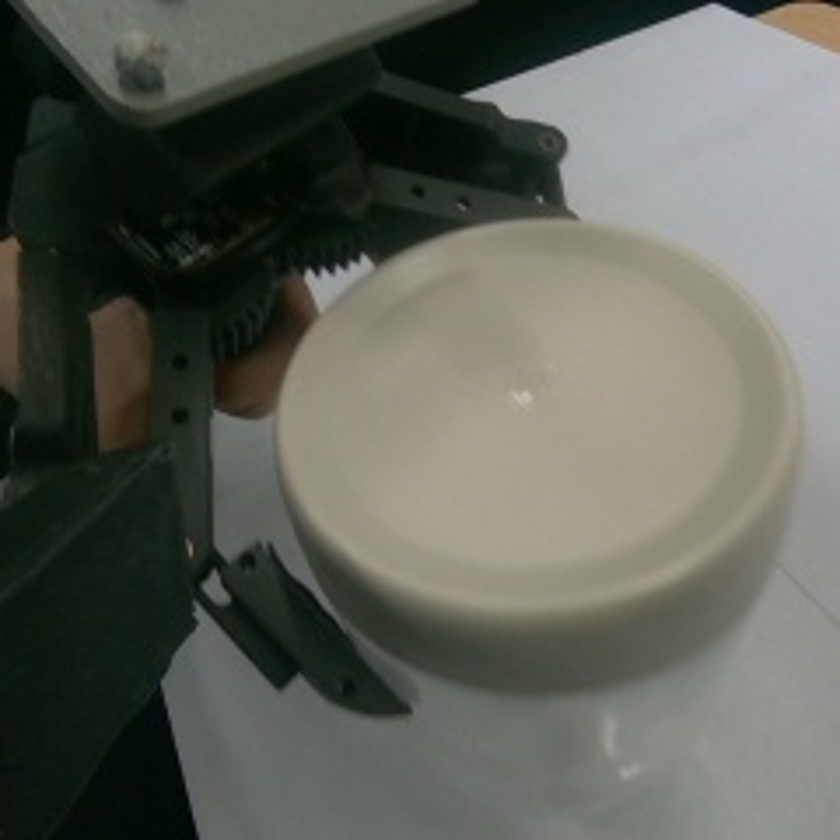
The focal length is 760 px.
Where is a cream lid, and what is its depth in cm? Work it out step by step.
Position in the image: (540, 404)
Edge pixels: (278, 455), (796, 455)
Size in pixels = 796 - 278 = 518 px
Physical size ≈ 7.2 cm
Depth = focal length * physical size / size in pixels = 760 * 7.2 / 518 = 10.6 cm
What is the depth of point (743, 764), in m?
0.219
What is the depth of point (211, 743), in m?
0.241
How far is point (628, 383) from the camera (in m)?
0.114
